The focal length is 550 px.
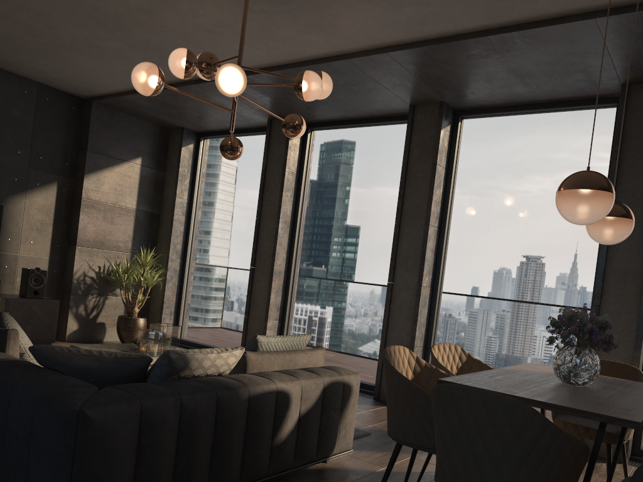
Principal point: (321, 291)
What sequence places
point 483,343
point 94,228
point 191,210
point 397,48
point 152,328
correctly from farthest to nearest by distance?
1. point 191,210
2. point 94,228
3. point 483,343
4. point 152,328
5. point 397,48

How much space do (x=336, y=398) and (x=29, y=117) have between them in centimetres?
541

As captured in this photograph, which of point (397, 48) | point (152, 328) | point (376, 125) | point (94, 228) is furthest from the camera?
point (94, 228)

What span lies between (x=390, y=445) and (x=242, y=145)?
8.55 ft

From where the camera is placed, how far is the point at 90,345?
16.1ft

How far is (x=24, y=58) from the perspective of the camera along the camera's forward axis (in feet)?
18.8

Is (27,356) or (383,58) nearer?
(27,356)

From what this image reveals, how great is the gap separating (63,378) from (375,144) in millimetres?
4668

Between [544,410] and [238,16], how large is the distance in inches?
139

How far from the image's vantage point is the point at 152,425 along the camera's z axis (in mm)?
2231

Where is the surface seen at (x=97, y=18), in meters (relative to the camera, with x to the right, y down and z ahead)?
(-1.84, -2.25, 4.56)

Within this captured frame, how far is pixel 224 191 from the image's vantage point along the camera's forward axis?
295 inches

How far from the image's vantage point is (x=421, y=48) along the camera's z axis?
14.0ft

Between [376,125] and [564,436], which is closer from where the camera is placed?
[564,436]

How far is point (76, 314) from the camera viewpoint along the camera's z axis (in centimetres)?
698

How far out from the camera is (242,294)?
7201 millimetres

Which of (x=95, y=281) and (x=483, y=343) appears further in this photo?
(x=95, y=281)

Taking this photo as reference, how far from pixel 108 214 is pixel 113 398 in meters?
5.60

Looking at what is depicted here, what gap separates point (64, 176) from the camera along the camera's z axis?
22.5ft

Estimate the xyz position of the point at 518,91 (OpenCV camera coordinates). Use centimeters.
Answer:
(174, -177, 490)

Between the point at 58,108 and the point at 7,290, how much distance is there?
2.26 m

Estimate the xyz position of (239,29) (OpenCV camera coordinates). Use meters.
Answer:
(-0.66, -2.10, 4.45)

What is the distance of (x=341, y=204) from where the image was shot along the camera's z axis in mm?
6375
